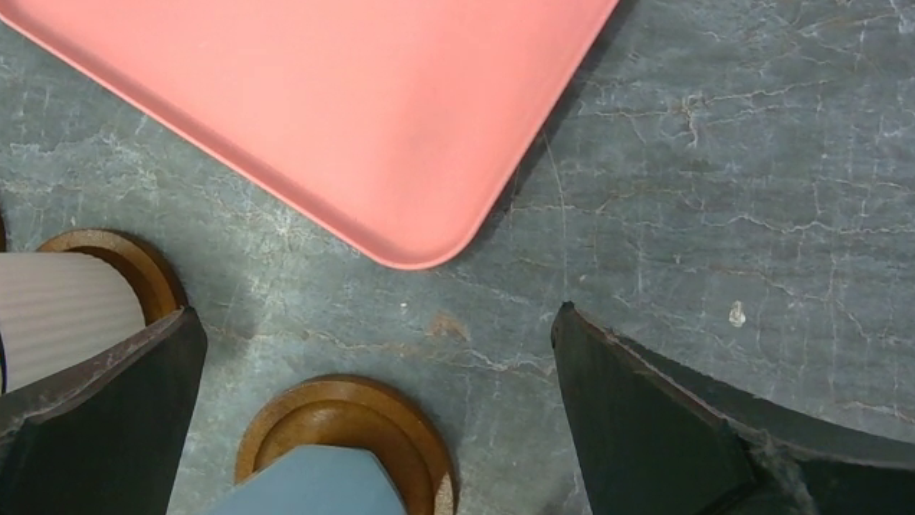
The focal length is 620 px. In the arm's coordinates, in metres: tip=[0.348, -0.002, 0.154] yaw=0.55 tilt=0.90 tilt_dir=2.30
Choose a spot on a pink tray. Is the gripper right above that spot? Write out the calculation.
Pink tray: pixel (350, 42)
Where the gripper would land: (451, 285)
Offset right in the image ≈ -0.047 m
Offset up in the image ≈ 0.116 m
Image right, in the arm's axes = (cos(yaw), sin(yaw)) = (cos(0.55), sin(0.55)) = (0.853, 0.523)
Image up, in the arm's axes = (-sin(yaw), cos(yaw)) = (-0.523, 0.853)
Move = offset right · image right + offset up · image up = -0.047 · (0.853, 0.523) + 0.116 · (-0.523, 0.853) = (-0.101, 0.074) m
Goal = tip + move = (0.348, -0.002) + (-0.101, 0.074) = (0.247, 0.072) m
Length of the move = √((-0.101)² + 0.074²) = 0.125 m
Lined up (within 0.02 m)? 0.125 ≥ 0.02, so no
